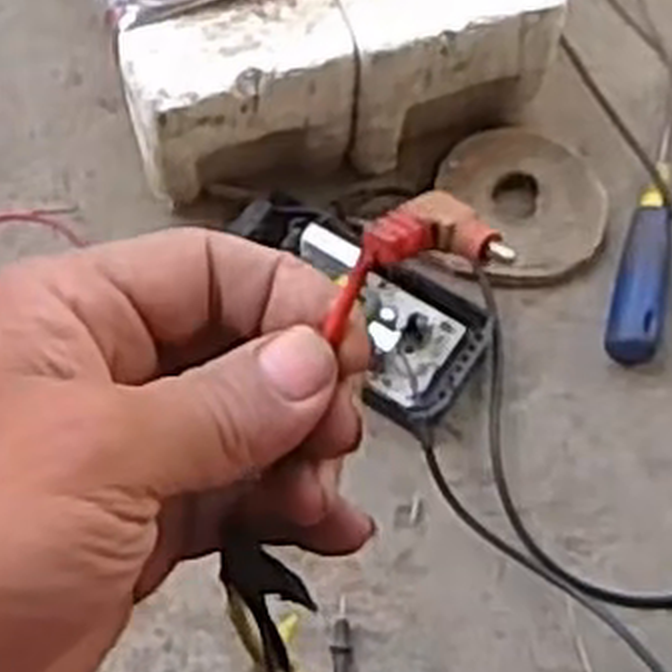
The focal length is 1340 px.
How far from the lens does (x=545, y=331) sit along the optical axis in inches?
32.56

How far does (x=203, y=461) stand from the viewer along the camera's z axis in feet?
0.85

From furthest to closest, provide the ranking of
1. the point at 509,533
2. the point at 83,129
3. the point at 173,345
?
1. the point at 83,129
2. the point at 509,533
3. the point at 173,345

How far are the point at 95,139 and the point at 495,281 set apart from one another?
273 millimetres

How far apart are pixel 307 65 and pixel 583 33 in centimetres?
27.2

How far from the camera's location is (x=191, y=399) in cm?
25.5

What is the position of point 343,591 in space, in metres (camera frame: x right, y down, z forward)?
(0.003, 0.142, 0.759)

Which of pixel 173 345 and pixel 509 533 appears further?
pixel 509 533

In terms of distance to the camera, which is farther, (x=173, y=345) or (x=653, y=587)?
(x=653, y=587)

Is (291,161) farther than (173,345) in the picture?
Yes

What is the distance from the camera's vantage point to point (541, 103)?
885mm

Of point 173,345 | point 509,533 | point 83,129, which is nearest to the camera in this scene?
point 173,345

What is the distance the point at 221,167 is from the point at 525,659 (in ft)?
1.09

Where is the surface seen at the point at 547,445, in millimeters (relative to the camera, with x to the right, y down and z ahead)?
(120, 62, 799)

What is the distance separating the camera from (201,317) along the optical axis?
0.29m

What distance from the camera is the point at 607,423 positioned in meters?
0.81

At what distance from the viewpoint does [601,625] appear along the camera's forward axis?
0.76 metres

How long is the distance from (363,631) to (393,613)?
0.77 inches

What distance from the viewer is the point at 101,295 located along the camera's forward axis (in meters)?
0.27

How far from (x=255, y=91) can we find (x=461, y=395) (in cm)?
21.5

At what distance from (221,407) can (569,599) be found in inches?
21.19

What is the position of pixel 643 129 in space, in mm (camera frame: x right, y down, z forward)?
(198, -136, 897)

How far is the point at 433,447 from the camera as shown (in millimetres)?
794
